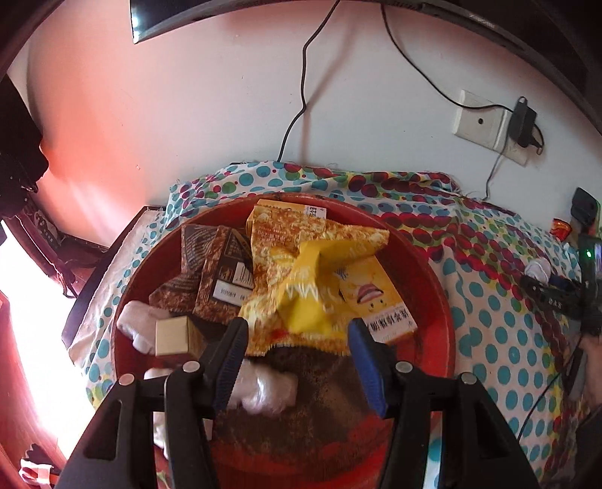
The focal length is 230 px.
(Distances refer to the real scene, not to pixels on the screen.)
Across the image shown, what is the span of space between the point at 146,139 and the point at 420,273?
0.62 m

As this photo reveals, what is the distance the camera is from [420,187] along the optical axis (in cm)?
34.7

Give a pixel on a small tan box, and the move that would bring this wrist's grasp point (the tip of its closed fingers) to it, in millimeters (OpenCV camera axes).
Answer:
(174, 334), offset (-87, 19, 13)

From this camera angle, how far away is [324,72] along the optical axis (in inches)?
10.55

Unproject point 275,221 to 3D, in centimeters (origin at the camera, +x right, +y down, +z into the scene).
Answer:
(-2.0, -3.4, 20.6)

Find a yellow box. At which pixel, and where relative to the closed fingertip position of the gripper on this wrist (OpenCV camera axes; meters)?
[380, 301], offset (0.074, 0.002, 0.063)

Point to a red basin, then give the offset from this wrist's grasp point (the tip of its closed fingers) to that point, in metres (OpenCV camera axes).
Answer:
(432,285), offset (0.130, -0.010, 0.063)

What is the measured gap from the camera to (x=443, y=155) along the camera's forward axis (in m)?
0.31

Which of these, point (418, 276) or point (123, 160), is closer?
point (418, 276)

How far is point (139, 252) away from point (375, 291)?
0.55m

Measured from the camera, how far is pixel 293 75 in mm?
281

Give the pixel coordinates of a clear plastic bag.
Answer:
[267, 391]

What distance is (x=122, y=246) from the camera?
494mm

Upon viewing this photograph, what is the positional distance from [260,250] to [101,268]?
54.9 centimetres

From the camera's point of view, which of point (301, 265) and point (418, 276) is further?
point (418, 276)

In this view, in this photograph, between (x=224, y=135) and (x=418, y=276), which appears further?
(x=224, y=135)

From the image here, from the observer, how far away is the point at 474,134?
0.833 ft

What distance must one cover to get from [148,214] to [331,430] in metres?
0.68

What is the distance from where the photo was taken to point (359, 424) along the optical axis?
0.497 ft

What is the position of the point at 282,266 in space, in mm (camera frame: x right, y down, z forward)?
(-11, 5, 175)

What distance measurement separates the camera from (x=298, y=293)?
0.478 feet

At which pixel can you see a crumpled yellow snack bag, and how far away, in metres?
(304, 301), 0.145 metres
